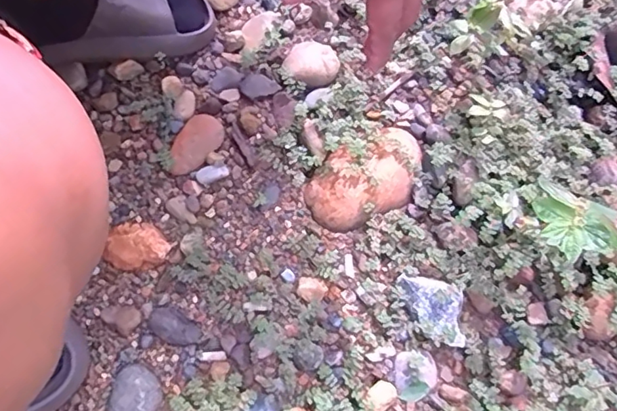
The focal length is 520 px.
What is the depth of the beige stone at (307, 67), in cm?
58.0
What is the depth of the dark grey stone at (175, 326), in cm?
48.7
